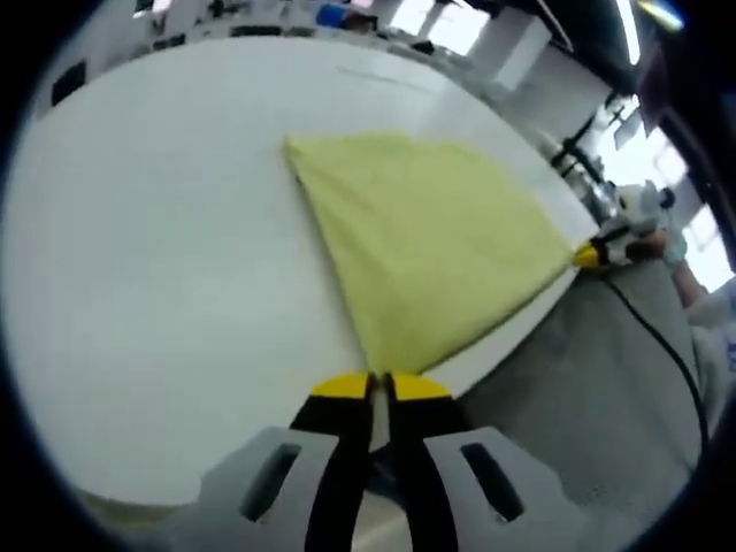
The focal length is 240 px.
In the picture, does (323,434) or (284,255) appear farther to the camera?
(284,255)

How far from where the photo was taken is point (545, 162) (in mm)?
650

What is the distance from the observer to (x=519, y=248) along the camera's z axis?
0.760ft

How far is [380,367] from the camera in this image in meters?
0.124

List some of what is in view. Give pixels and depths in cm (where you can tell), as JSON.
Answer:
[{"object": "pale yellow garment", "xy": [426, 247], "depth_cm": 17.7}, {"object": "white table", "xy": [150, 253]}]

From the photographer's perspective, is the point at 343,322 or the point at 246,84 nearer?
the point at 343,322

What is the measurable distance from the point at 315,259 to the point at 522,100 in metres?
5.362

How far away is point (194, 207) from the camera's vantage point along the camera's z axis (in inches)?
5.19

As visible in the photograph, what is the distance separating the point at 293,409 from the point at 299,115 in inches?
11.34

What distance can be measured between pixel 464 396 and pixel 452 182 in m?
0.213

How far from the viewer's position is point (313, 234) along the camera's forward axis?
155 millimetres

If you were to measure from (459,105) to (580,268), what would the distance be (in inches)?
21.60

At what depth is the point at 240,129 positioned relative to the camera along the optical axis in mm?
190

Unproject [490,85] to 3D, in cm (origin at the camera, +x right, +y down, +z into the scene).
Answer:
(185.6, -303.3, 284.3)

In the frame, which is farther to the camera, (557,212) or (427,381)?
(557,212)

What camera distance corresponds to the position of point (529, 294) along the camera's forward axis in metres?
0.203

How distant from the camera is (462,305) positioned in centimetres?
16.1

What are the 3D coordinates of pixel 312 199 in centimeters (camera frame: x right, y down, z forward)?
(-4.7, -5.0, 16.5)
